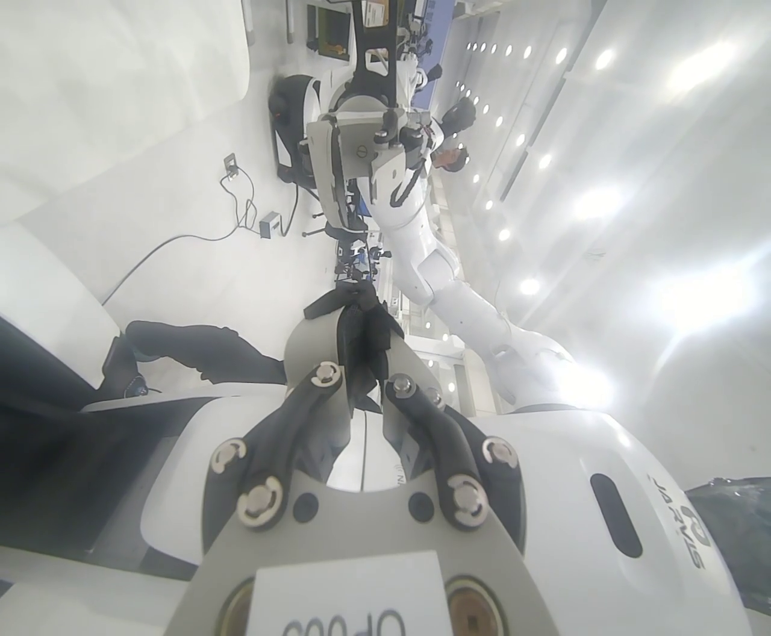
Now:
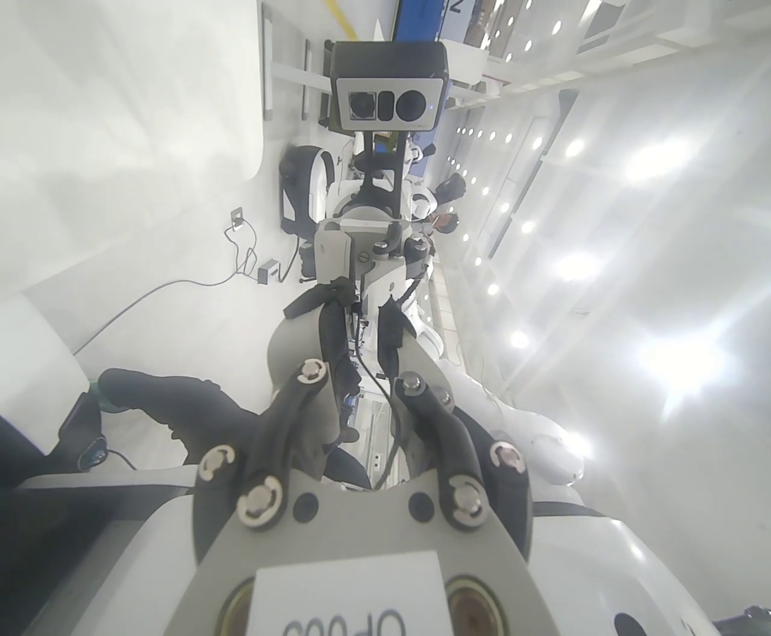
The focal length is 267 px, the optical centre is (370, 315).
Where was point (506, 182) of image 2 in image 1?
[523, 108]
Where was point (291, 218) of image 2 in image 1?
[287, 164]
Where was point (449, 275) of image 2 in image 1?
[458, 222]
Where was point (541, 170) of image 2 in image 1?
[563, 91]
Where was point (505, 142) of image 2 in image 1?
[523, 57]
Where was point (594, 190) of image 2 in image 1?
[623, 111]
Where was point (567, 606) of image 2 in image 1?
[554, 471]
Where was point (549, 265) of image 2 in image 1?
[566, 204]
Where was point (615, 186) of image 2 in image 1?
[648, 105]
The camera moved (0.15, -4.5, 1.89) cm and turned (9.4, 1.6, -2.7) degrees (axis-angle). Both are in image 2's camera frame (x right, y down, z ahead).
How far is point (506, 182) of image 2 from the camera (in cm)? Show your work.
Match in image 1: (523, 108)
Lens distortion: small
Corrected for the turn = (523, 108) rotated by (-9.4, -1.6, 2.7) degrees = (506, 179)
Parallax in y = 179 - 182 = -3 px, too small to triangulate
Depth by eye: about 587.0 cm
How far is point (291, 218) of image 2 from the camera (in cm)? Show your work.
Match in image 1: (287, 164)
Lens distortion: small
Corrected for the turn = (287, 164) rotated by (-9.4, -1.6, 2.7) degrees = (291, 213)
Parallax in y = 213 - 218 = -5 px, too small to triangulate
Depth by eye: about 223.0 cm
